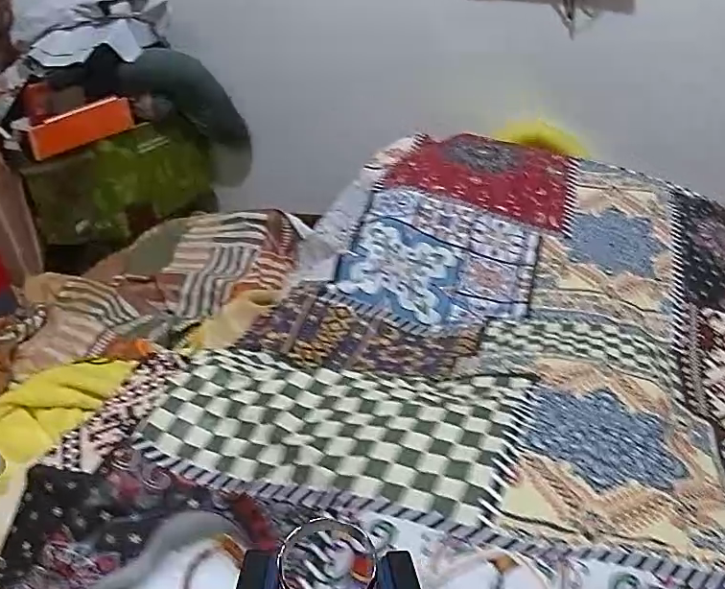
How far are the surface at (208, 35) and the surface at (120, 102) from each other? In cm, please. Round it. Number only. -> 41
From the camera, how far is the surface at (238, 98)? In cm, please. Round it. Number only. -> 176
From the camera, how far is the surface at (138, 463)? In cm, please. Round it. Number only. -> 35
what depth is the surface at (98, 401) at
In cm, please. Round it. Number only. -> 53
Measure the surface at (98, 401) to the surface at (238, 98), straight line. In cm, please. Round it. Number only. -> 143
Tell me the distance between the camera and the surface at (208, 35). In cm, please. Round it. Number only. -> 169
